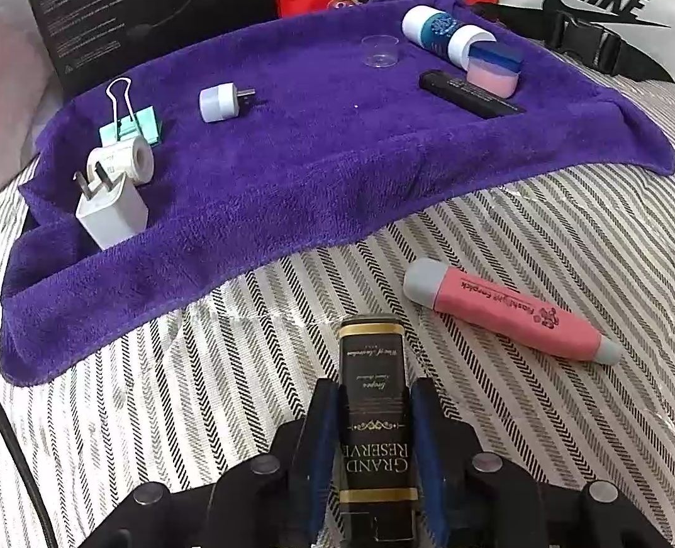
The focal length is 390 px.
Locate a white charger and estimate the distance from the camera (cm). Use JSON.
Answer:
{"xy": [112, 210], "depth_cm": 15.3}

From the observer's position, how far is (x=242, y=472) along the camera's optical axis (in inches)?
2.94

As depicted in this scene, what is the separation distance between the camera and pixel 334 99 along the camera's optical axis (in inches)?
8.98

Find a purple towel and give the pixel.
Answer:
(317, 157)

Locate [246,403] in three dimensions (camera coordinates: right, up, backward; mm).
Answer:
(-33, -45, -128)

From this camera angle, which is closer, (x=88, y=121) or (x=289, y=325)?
(x=289, y=325)

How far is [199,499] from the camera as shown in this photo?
0.236ft

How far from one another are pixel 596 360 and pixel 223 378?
0.139 meters

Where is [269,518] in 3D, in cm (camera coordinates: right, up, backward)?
(-1.5, -4.9, -6.7)

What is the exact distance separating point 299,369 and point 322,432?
4.4 centimetres

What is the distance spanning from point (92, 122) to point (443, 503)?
0.311 m

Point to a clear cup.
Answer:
(381, 49)

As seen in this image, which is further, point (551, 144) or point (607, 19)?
point (607, 19)

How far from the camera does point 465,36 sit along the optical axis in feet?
0.717

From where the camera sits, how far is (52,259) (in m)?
0.148

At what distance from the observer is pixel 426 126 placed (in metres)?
0.203

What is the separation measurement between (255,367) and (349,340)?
37mm

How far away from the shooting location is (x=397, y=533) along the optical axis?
0.093 metres

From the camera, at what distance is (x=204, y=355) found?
14.1 centimetres

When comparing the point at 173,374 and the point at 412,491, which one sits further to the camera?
the point at 173,374
